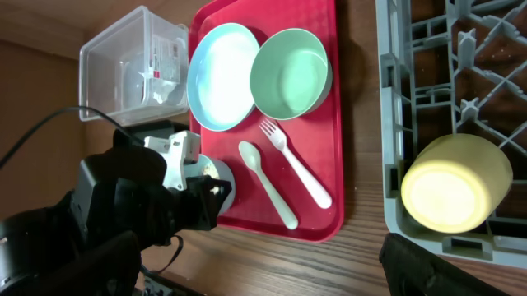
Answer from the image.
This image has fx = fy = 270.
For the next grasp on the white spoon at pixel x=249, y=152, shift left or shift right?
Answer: My answer: left.
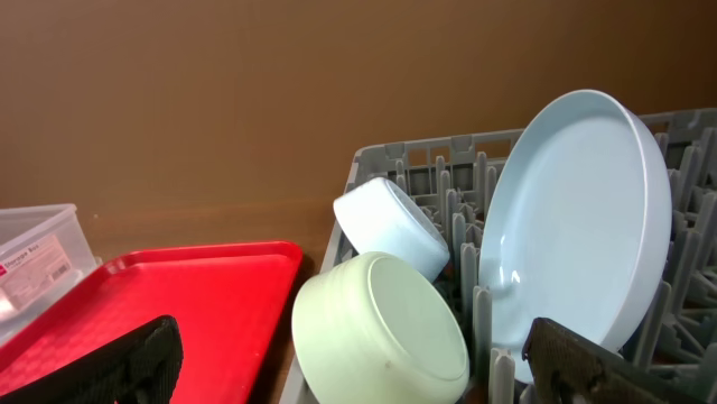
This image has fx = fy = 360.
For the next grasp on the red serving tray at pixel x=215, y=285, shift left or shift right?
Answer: My answer: left.
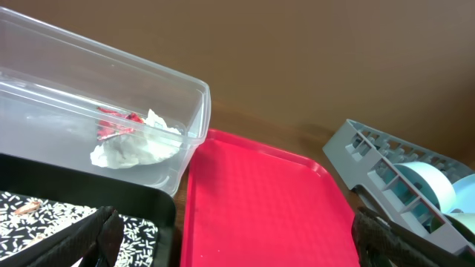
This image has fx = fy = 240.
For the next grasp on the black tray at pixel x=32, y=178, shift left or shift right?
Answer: My answer: left.
